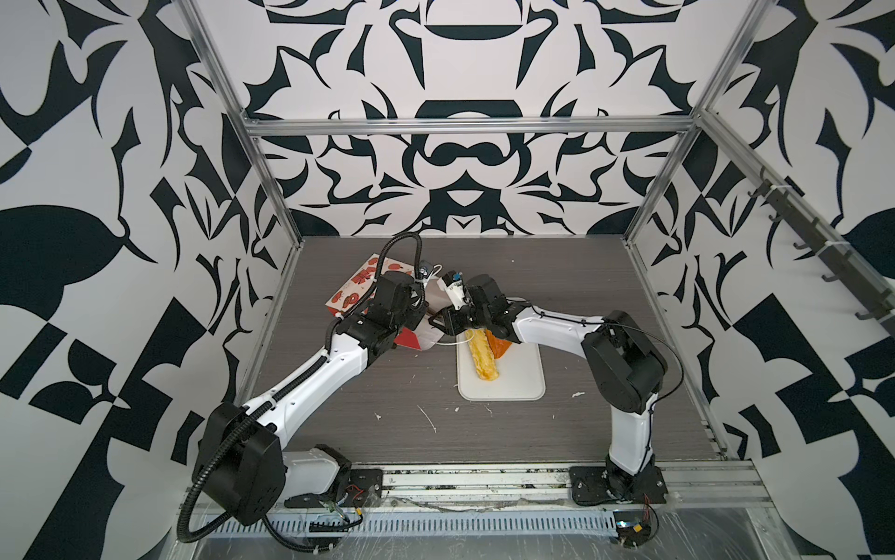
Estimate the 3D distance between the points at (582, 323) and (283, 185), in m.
0.983
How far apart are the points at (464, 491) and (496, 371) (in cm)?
27.4
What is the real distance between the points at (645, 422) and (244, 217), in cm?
104.7
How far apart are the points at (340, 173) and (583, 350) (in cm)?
87.6
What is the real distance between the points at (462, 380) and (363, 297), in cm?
39.9
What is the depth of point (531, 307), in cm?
70.0
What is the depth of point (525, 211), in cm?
120.2
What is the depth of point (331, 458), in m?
0.643
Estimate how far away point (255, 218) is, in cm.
104.4
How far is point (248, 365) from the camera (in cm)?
98.6
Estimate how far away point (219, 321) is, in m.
0.877
